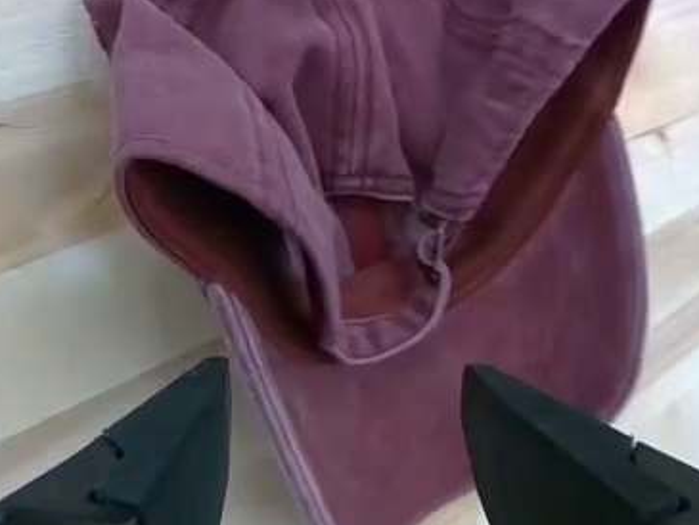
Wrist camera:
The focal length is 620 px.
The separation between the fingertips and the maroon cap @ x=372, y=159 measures 11 centimeters.
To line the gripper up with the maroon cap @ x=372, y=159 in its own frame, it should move 1 centimeter right and 2 centimeters up.
